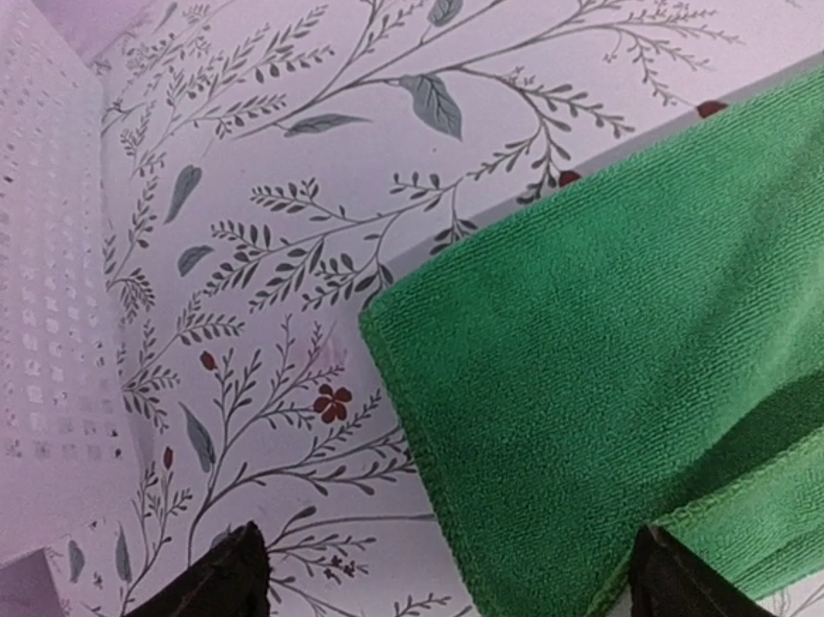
Operator: Are you pointing at the green towel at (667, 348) closely enough that the miss is under 34 millimeters? Return a boolean.
Robot: false
Operator: How far away along the pointing direction is the green towel from the gripper fingertips in millimetres?
Robot: 44 millimeters
